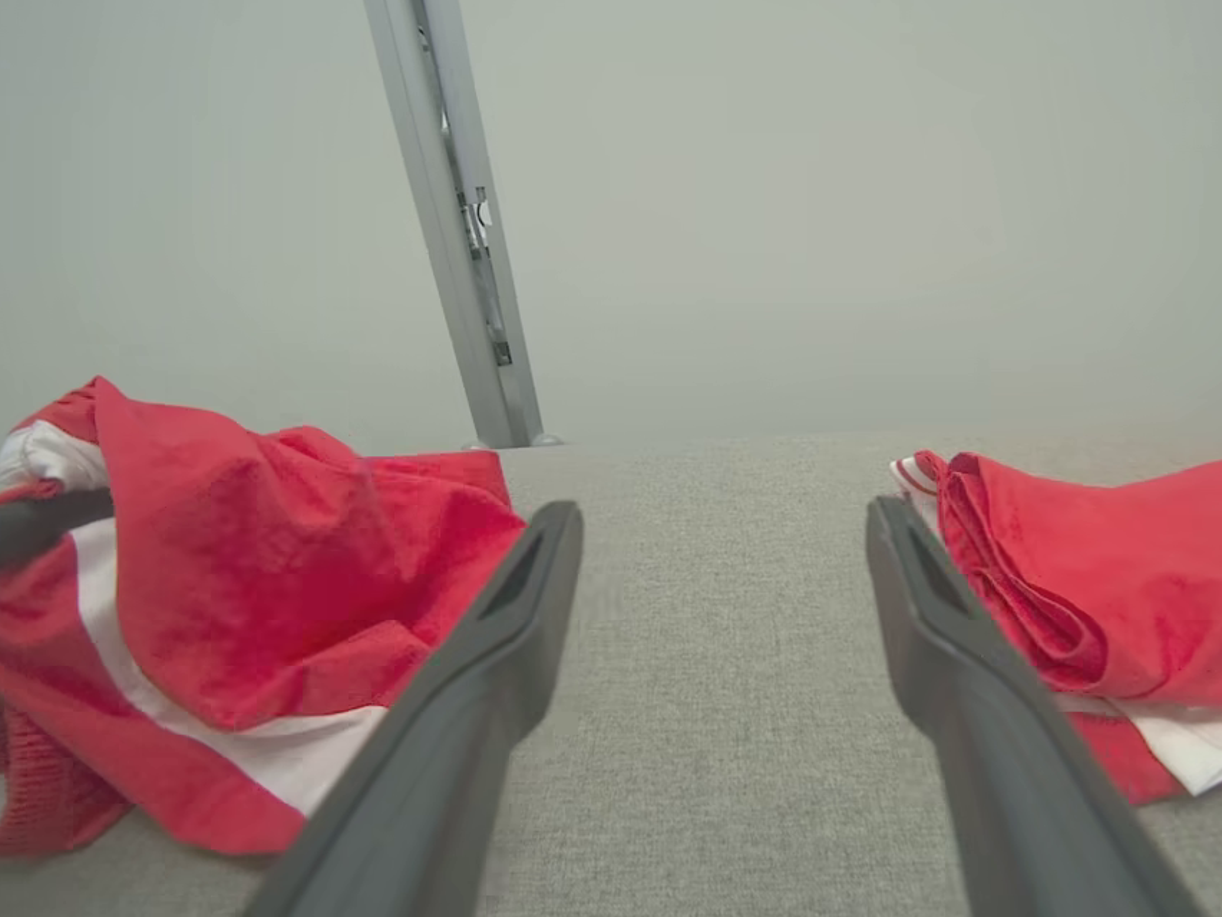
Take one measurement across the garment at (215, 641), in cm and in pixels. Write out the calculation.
Physical size ≈ 12.5 cm
Endpoints: (179, 838), (255, 434)
Size in pixels = √((255 - 179)² + (838 - 434)²) = 411 px
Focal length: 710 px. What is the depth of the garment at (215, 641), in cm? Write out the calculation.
Depth = focal length × physical size / size in pixels = 710 × 12.5 / 411 = 21.6 cm
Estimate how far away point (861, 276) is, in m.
0.675
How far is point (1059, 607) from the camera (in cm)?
22.2
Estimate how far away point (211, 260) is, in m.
0.676
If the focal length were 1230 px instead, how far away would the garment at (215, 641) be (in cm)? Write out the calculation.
Depth = focal length × physical size / size in pixels = 1230 × 12.5 / 411 = 37.4 cm
